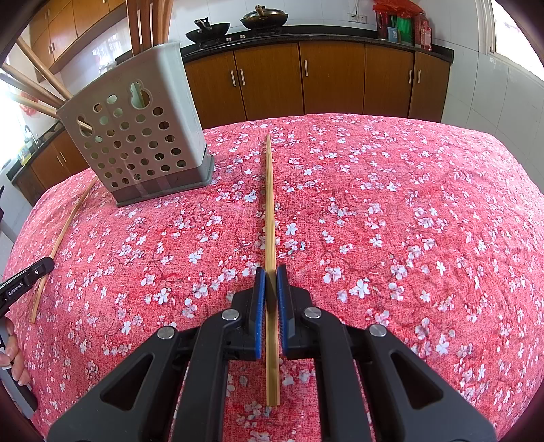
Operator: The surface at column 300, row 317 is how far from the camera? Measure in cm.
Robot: 7.4 centimeters
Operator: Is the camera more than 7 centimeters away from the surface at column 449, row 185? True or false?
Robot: true
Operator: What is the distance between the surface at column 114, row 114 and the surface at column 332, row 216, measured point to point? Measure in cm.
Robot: 20.4 centimeters
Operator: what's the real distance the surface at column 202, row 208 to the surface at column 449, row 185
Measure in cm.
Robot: 25.9 centimeters
